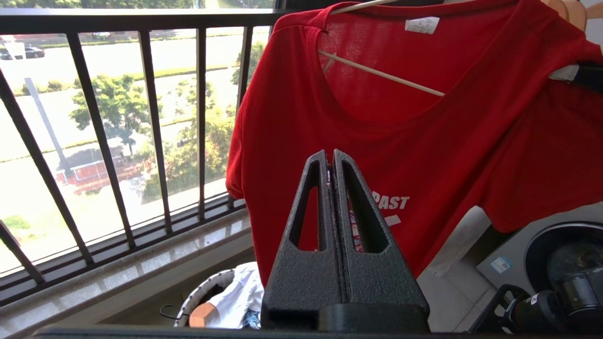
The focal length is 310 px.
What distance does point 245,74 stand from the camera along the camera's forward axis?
1.048m

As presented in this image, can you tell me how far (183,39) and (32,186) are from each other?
604mm

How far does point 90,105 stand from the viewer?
82.3 cm

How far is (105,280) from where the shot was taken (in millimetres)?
1150

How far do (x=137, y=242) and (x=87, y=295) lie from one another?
23.2cm

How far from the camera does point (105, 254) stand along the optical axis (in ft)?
3.798

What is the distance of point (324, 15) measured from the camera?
391 millimetres

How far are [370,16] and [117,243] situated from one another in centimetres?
121.3

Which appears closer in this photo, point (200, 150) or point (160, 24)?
point (160, 24)

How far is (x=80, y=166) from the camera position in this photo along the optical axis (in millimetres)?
927

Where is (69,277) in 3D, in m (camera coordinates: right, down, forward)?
(-0.823, 0.368, 1.101)

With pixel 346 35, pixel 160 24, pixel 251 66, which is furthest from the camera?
pixel 251 66

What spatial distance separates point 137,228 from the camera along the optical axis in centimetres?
122.3

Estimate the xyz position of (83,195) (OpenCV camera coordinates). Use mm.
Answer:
(-697, 69, 993)

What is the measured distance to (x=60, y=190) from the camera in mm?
937

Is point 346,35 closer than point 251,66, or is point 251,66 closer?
point 346,35

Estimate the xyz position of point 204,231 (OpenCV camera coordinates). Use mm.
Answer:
(-430, 258, 1395)

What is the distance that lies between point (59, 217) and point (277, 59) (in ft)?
3.268

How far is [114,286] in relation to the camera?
3.748 ft

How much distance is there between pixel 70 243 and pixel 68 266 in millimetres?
90

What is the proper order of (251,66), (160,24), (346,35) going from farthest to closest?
(251,66)
(160,24)
(346,35)

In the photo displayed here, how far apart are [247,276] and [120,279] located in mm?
478
